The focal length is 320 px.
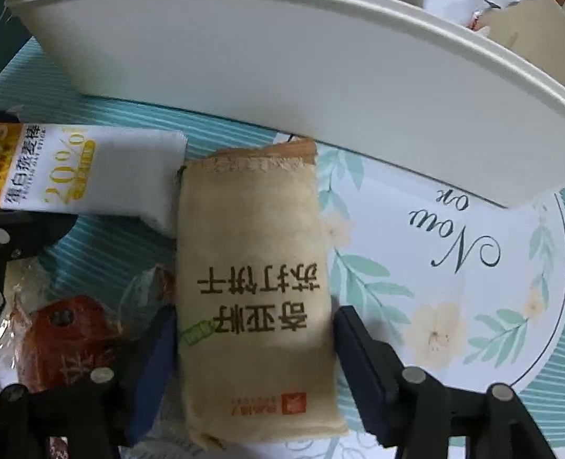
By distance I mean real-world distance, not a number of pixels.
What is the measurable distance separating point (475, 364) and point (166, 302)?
14.3 centimetres

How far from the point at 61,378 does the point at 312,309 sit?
9.3cm

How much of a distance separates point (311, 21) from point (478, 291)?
13.8 centimetres

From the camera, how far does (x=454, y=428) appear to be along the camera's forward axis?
6.5 centimetres

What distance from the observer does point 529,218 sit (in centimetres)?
15.2

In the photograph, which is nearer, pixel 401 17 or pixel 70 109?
pixel 401 17

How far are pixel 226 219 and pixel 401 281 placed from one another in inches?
3.16

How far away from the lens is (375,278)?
135 millimetres

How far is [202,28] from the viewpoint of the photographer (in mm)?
98

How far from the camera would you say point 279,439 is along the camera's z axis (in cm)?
10.0

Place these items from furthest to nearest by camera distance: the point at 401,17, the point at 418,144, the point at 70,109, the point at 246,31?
the point at 70,109 → the point at 418,144 → the point at 246,31 → the point at 401,17

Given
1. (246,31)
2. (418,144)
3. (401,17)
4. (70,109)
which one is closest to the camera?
(401,17)

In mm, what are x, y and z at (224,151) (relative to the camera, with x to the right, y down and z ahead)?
(-24, -33, 133)

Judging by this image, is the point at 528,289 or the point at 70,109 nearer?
the point at 528,289

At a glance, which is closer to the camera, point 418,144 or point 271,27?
point 271,27

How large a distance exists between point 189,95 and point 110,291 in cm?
10.0

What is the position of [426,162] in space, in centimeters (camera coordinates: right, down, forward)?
(6.9, -3.2, 14.1)

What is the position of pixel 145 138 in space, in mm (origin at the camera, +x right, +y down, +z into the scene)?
(-59, -40, 126)

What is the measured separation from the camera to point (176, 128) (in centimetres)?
15.5

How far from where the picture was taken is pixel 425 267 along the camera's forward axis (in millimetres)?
138

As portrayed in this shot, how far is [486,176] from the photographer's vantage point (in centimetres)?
13.2

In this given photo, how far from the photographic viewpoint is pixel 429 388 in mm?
71

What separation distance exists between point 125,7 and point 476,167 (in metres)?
0.165
